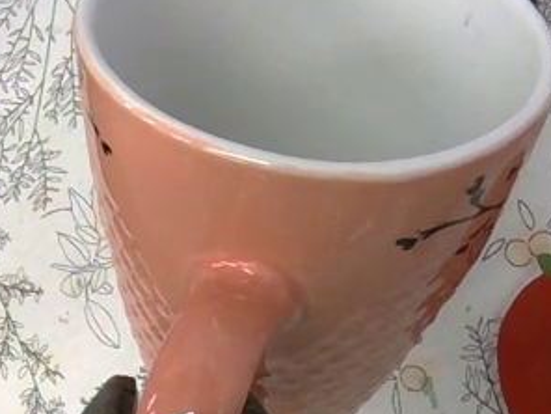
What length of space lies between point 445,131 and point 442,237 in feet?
0.13

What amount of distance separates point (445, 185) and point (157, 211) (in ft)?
0.14

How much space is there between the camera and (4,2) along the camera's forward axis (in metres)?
0.33

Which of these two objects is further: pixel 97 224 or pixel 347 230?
pixel 97 224

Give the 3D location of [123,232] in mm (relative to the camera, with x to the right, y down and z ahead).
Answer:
(-26, 4, 136)

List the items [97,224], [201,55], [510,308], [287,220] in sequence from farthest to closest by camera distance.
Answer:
[97,224]
[510,308]
[201,55]
[287,220]

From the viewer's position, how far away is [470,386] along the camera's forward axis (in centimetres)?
25.6

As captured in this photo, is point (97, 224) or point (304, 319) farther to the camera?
point (97, 224)

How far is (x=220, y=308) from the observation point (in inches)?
4.68

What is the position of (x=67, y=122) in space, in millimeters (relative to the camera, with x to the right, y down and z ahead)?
(-81, -32, 309)

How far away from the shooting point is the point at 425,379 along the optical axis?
25.8cm

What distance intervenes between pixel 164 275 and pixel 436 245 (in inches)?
1.72

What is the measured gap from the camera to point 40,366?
278mm

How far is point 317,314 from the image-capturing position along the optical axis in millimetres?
131

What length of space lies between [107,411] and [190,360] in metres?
0.02

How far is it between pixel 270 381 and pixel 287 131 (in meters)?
0.06

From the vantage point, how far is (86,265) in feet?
0.95

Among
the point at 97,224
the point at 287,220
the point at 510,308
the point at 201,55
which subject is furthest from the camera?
the point at 97,224

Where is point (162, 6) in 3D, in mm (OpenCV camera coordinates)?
(-22, -38, 159)

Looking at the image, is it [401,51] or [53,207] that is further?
[53,207]

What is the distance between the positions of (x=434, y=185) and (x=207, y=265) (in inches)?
1.41

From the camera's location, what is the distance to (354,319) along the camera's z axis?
0.443 ft

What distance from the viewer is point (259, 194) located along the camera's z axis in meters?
0.12
